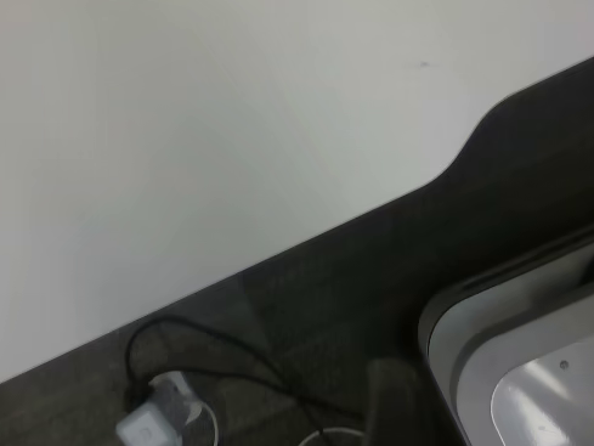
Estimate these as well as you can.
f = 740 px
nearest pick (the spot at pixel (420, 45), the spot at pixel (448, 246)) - the spot at pixel (420, 45)
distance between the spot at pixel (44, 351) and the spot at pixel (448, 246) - 38 in
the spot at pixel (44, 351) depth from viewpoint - 17 in
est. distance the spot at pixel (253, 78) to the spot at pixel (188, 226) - 4 in
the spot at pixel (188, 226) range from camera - 17 in
